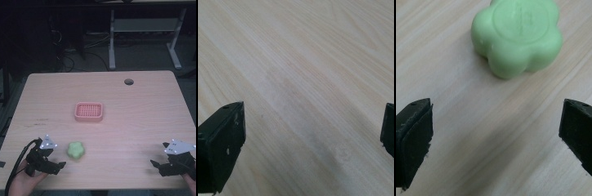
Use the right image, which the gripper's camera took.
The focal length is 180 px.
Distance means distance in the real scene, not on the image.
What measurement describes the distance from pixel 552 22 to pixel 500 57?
0.144ft

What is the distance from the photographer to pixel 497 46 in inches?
4.57

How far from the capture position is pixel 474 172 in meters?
0.13

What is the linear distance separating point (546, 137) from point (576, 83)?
52mm

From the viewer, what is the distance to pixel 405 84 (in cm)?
13.9

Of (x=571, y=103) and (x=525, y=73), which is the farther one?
(x=525, y=73)

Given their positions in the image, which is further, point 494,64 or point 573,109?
point 494,64

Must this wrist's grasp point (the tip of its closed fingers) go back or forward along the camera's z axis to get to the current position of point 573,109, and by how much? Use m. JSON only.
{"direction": "back", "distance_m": 0.024}

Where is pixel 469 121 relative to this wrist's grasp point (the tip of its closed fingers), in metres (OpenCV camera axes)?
(-0.021, 0.011, 0.023)

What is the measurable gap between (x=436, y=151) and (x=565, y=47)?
0.448 ft

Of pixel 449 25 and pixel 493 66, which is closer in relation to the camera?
pixel 493 66

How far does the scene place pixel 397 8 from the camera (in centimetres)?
15.7

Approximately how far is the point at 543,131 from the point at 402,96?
0.12 m

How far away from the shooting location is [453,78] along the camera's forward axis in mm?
143

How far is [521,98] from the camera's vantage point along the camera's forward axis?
0.14 m

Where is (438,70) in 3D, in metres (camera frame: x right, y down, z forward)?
(-0.046, -0.023, 0.144)

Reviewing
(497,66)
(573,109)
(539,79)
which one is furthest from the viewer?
(539,79)

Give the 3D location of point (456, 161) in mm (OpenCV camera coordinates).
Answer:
(-28, 46, 128)

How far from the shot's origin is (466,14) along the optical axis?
0.16 m

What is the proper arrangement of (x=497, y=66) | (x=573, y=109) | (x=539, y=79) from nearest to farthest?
(x=573, y=109), (x=497, y=66), (x=539, y=79)

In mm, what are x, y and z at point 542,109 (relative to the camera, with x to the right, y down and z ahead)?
(38, 9, 142)

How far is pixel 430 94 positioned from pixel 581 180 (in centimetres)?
12.9

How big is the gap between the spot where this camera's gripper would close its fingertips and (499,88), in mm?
34

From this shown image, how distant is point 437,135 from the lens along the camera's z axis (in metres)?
0.13

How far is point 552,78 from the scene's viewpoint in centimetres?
14.9

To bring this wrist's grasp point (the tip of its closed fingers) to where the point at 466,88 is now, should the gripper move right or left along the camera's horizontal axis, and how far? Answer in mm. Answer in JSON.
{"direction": "left", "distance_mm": 24}

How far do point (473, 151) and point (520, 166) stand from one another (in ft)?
0.12
